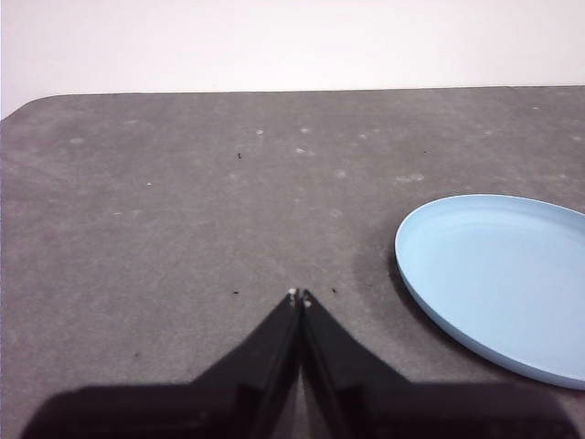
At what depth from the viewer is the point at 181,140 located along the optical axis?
55.2cm

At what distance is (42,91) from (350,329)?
0.697 m

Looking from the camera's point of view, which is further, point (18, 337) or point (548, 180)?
point (548, 180)

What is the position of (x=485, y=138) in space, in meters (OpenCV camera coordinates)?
(0.256, -0.113, 0.574)

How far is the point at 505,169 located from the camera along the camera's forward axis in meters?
0.493

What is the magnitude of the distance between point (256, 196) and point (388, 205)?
13.6 centimetres

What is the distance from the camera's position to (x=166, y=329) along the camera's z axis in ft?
0.905

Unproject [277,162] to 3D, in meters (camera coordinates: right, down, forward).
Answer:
(-0.027, -0.070, 0.499)

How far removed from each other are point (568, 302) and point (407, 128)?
36.3 centimetres

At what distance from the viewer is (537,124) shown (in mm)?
623

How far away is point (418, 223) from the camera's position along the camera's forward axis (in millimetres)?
349

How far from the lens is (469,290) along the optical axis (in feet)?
1.007

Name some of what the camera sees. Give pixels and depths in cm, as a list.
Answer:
- plate (497, 274): 32.1 cm

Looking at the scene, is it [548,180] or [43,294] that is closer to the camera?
[43,294]

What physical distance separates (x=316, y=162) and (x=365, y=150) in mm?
74

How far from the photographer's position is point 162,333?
27.3 centimetres

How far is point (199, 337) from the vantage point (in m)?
0.271

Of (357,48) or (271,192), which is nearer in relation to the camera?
(271,192)
